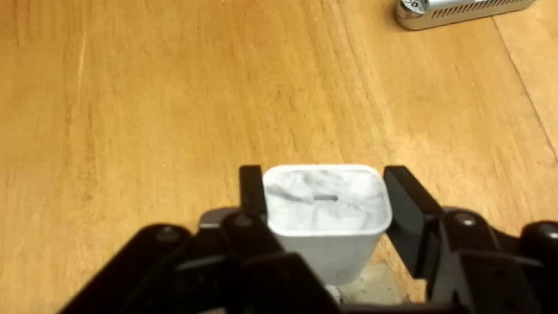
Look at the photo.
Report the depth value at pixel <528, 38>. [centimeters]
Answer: 28.4cm.
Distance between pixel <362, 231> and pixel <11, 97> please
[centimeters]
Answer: 19.8cm.
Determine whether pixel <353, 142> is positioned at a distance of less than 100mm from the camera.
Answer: Nope.
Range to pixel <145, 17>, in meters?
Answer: 0.272m.
